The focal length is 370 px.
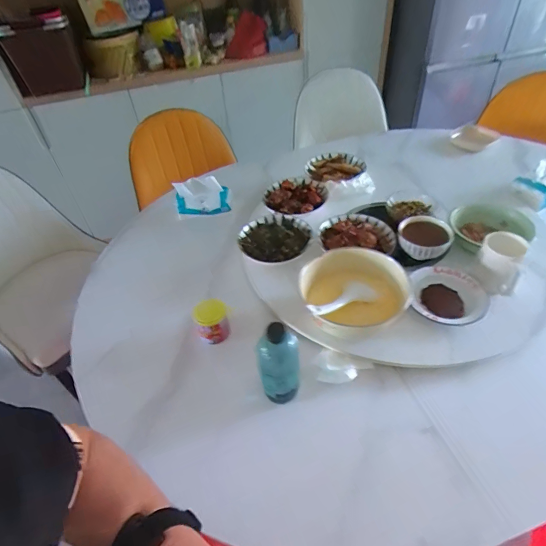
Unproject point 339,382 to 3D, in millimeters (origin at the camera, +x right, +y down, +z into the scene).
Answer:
(120, 197, 669)

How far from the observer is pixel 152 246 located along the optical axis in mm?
1222

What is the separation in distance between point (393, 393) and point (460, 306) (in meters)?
0.237

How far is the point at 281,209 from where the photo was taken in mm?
975

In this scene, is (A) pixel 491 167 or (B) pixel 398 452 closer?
(B) pixel 398 452

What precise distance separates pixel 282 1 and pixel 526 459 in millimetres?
2158

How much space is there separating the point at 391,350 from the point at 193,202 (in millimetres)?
690

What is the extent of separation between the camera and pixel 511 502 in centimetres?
52.0

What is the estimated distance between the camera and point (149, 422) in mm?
668

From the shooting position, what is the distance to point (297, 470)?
58.9 cm

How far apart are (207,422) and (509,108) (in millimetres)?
1746

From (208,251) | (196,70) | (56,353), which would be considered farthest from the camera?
(196,70)

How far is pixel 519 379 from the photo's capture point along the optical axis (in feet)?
2.064

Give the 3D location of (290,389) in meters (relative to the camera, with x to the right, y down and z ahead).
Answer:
(0.030, 0.197, 0.626)

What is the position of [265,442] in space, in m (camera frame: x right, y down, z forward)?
(-0.012, 0.283, 0.619)

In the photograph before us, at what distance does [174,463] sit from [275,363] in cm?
23.5

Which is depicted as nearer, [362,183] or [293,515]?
[293,515]

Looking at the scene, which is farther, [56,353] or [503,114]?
[503,114]

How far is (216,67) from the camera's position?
1.847 metres

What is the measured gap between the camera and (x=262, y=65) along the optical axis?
1909 millimetres

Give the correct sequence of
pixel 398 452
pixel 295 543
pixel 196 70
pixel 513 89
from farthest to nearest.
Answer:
pixel 196 70
pixel 513 89
pixel 398 452
pixel 295 543

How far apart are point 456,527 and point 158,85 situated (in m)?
1.985

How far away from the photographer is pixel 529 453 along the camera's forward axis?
55.6 centimetres
